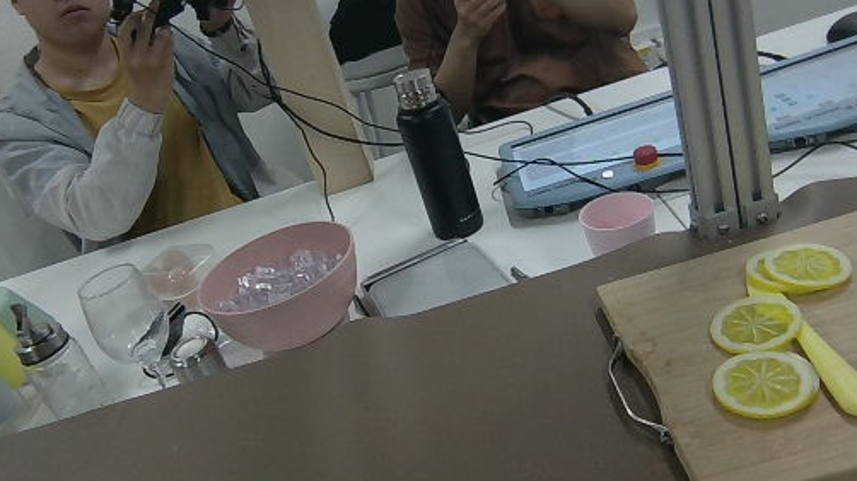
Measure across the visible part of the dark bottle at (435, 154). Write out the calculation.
Physical size ≈ 6.5 cm
Opposite edges: (410, 162), (459, 147)
Size in pixels = √((459 − 410)² + (162 − 147)²) = 51 px
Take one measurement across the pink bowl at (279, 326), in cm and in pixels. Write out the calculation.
Physical size ≈ 17.0 cm
Opposite edges: (212, 318), (355, 261)
Size in pixels = √((355 − 212)² + (318 − 261)²) = 154 px
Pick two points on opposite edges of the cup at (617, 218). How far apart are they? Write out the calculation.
Physical size ≈ 8.0 cm
Opposite edges: (583, 232), (653, 204)
Size in pixels = √((653 − 583)² + (232 − 204)²) = 75 px
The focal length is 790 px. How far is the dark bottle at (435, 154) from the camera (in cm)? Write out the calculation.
Distance = focal length × physical size / size in pixels = 790 × 6.5 / 51 = 100.7 cm
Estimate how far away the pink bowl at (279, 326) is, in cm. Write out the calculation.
Distance = focal length × physical size / size in pixels = 790 × 17.0 / 154 = 87.2 cm
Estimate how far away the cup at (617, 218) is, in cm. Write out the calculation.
Distance = focal length × physical size / size in pixels = 790 × 8.0 / 75 = 84.3 cm
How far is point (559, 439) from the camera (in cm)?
54.4
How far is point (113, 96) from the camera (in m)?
1.489
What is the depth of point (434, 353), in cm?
67.5
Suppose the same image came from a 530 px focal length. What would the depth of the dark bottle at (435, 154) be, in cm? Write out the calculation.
Distance = focal length × physical size / size in pixels = 530 × 6.5 / 51 = 67.5 cm
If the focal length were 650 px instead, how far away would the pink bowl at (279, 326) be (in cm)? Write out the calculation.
Distance = focal length × physical size / size in pixels = 650 × 17.0 / 154 = 71.8 cm
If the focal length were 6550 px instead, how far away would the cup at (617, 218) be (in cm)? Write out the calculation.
Distance = focal length × physical size / size in pixels = 6550 × 8.0 / 75 = 698.7 cm
